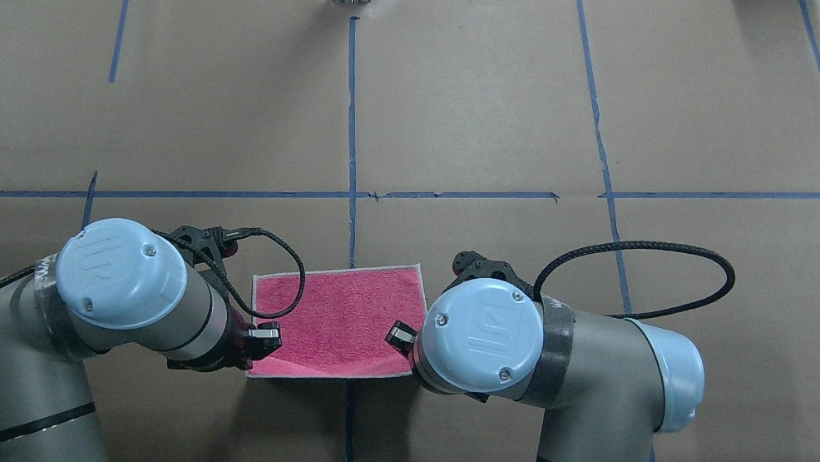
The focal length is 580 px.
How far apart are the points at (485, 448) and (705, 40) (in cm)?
80.7
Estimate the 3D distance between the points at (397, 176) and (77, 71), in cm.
56.9
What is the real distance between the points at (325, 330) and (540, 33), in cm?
64.3
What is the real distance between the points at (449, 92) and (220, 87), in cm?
38.2
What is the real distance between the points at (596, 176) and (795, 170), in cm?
32.0
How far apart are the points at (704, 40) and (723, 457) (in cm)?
70.1
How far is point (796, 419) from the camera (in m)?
0.79
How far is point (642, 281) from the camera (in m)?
0.85
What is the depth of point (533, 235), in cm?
87.7
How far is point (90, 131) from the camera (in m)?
0.93
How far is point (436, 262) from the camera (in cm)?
85.7
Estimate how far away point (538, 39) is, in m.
1.00
